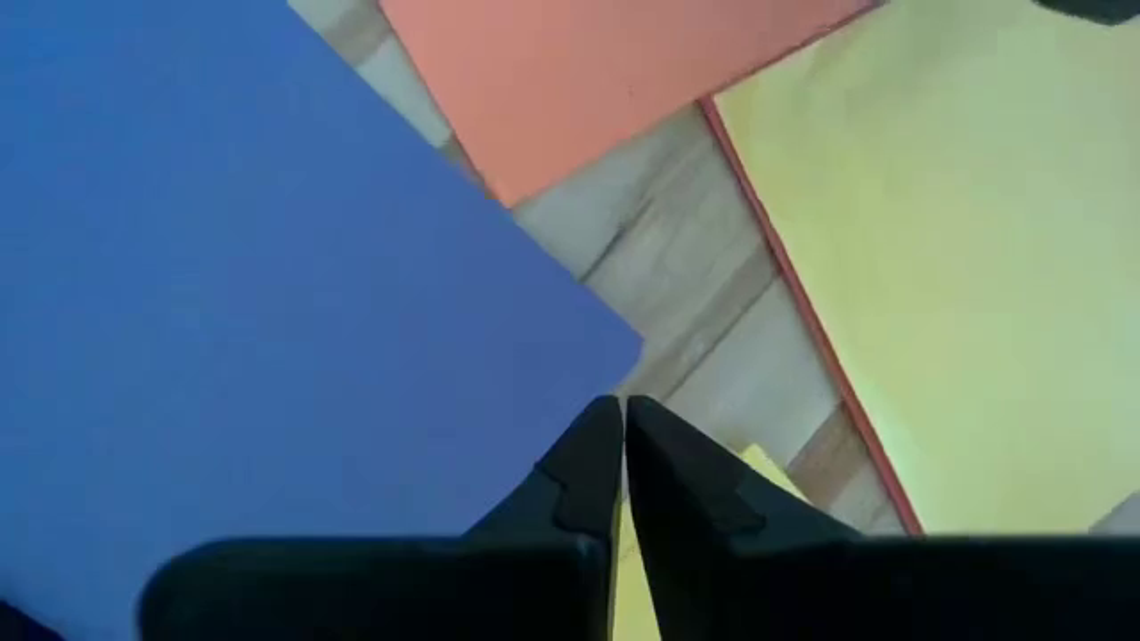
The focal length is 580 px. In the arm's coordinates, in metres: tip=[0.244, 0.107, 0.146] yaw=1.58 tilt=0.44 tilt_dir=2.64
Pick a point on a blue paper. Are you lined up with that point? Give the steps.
Blue paper: at (307, 353)
Where the gripper would land: (525, 383)
Error right in the image ≈ -0.087 m
Error up in the image ≈ 0.014 m
Image right, in the arm's axes = (cos(yaw), sin(yaw)) = (cos(1.58), sin(1.58)) = (-0.009, 1.000)
Image up, in the arm's axes = (-sin(yaw), cos(yaw)) = (-1.000, -0.009)
Move = error right × image right + error up × image up = -0.087 × (-0.009, 1.000) + 0.014 × (-1.000, -0.009) = (-0.013, -0.087) m
Target = tip + move = (0.244, 0.107) + (-0.013, -0.087) = (0.231, 0.020) m
Length of the move = √((-0.013)² + (-0.087)²) = 0.088 m
Lined up (within 0.02 m)? 0.088 ≥ 0.02, so no
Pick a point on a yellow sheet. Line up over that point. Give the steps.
Yellow sheet: at (936, 136)
Where the gripper would land: (525, 383)
Error right in the image ≈ 0.207 m
Error up in the image ≈ 0.120 m
Image right, in the arm's axes = (cos(yaw), sin(yaw)) = (cos(1.58), sin(1.58)) = (-0.009, 1.000)
Image up, in the arm's axes = (-sin(yaw), cos(yaw)) = (-1.000, -0.009)
Move = error right × image right + error up × image up = 0.207 × (-0.009, 1.000) + 0.120 × (-1.000, -0.009) = (-0.122, 0.206) m
Target = tip + move = (0.244, 0.107) + (-0.122, 0.206) = (0.122, 0.313) m
Length of the move = √((-0.122)² + 0.206²) = 0.239 m
Lined up to begin with (within 0.02 m)? 0.239 ≥ 0.02, so no
